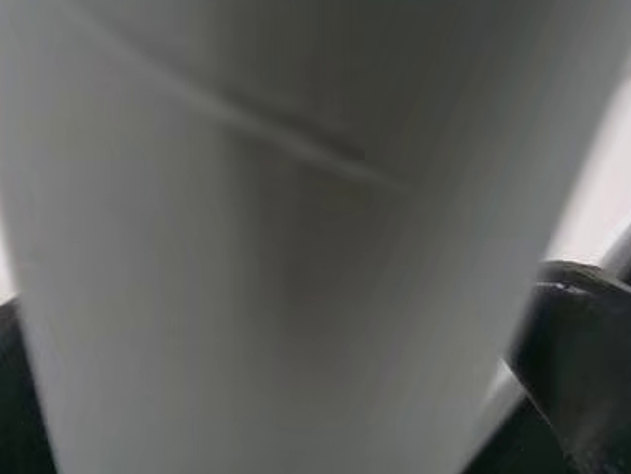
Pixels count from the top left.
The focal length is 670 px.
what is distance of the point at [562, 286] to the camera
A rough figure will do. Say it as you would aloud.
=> eighty-nine millimetres
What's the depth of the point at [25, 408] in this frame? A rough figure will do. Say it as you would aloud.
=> sixty-two millimetres
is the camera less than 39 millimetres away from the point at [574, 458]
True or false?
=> false
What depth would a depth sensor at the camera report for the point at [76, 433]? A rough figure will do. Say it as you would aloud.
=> sixty-one millimetres
